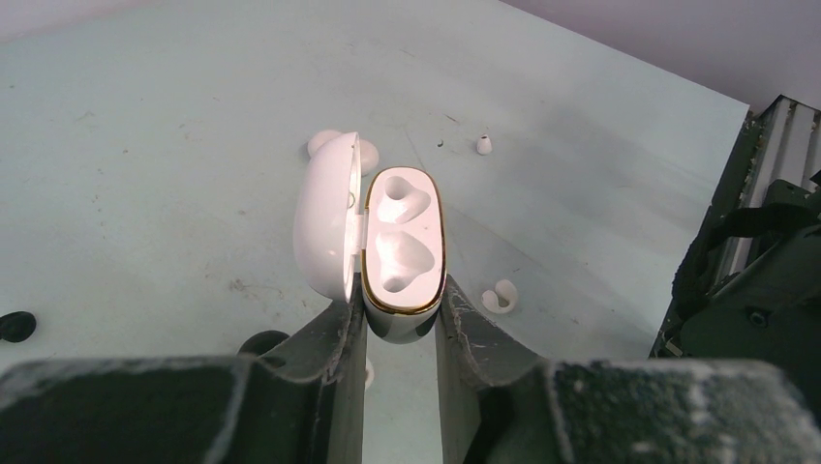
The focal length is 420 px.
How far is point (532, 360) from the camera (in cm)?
7.5
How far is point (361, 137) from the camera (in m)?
0.423
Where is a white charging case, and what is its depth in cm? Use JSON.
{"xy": [391, 234], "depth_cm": 11.7}
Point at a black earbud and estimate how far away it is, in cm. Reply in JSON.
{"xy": [18, 323], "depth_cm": 26.3}
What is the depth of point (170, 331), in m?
0.278
